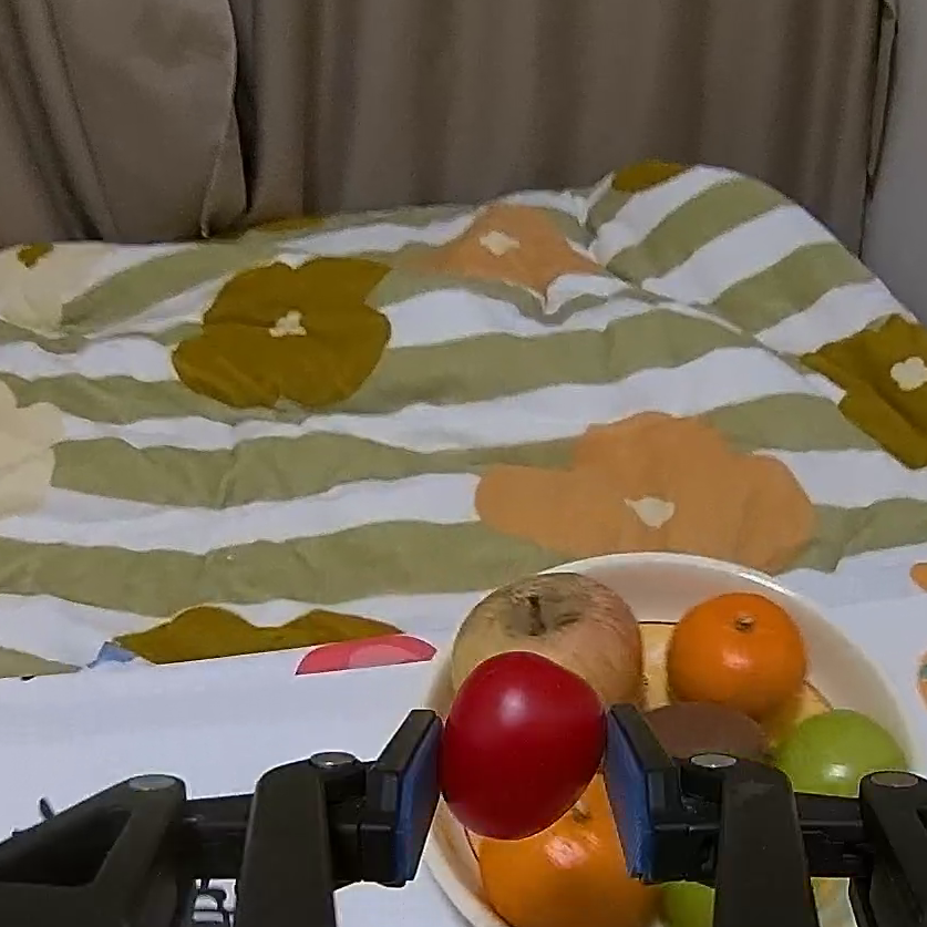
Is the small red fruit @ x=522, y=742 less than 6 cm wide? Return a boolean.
True
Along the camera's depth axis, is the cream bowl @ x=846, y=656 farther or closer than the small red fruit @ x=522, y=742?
Farther
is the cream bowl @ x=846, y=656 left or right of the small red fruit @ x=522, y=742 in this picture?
Right
